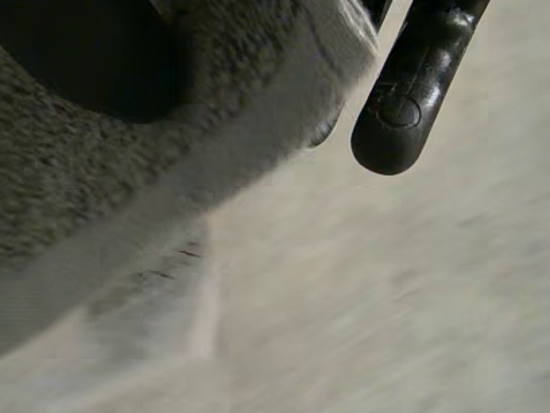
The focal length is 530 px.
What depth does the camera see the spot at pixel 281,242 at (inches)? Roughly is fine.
24in.

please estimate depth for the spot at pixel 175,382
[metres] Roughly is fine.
0.55m.

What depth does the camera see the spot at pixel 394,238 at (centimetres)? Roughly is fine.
66cm.

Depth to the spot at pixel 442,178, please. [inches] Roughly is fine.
28in.

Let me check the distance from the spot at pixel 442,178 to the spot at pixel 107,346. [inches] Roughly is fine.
18in.

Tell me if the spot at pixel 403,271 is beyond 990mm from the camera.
No.

